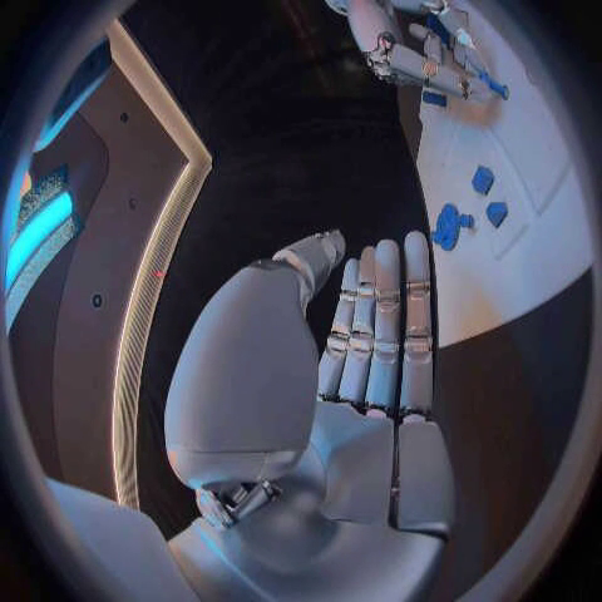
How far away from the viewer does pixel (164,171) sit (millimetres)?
I'd estimate 1330 millimetres.

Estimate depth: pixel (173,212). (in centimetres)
It's roughly 142.6 centimetres from the lens.

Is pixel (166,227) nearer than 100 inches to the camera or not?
yes

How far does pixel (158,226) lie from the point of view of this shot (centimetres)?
Looks like 132.8 centimetres.

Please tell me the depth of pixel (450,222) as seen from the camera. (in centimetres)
19.7 centimetres from the camera.

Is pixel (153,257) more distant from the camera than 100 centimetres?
yes

